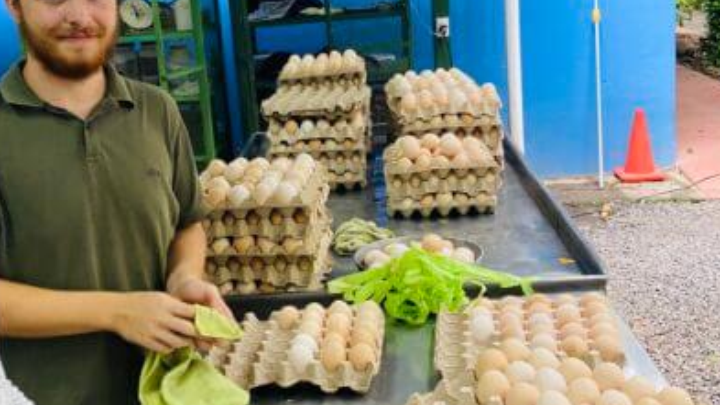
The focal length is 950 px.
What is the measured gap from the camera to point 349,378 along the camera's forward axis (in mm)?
2702

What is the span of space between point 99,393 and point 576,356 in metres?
1.30

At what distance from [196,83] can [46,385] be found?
730cm

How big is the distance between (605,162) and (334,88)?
5.88 m

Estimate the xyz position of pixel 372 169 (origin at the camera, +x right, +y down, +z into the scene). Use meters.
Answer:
(0.07, -0.20, 5.65)

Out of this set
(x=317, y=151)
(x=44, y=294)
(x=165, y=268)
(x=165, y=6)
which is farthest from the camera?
(x=165, y=6)

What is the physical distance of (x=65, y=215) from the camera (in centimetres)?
245

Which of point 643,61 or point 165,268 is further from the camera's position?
point 643,61

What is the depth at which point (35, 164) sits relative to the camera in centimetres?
244

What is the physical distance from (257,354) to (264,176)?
3.50 feet

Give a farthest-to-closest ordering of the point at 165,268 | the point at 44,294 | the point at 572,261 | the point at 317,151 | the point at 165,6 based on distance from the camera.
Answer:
the point at 165,6 → the point at 317,151 → the point at 572,261 → the point at 165,268 → the point at 44,294

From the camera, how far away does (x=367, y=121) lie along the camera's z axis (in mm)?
5654

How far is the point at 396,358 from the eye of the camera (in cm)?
299

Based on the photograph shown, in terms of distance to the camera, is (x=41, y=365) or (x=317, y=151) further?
(x=317, y=151)

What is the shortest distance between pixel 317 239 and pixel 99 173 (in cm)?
138

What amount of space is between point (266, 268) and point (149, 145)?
3.66 feet

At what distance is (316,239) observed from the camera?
12.2 feet

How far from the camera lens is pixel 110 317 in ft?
7.62

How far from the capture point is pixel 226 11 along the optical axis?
1048 cm

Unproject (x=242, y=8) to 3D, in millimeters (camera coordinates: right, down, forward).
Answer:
(-1185, -1956, 9489)

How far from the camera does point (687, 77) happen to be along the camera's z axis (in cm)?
1612

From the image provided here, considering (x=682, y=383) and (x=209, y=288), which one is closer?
(x=209, y=288)

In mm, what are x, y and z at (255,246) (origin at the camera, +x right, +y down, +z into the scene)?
(-400, 168, 3613)
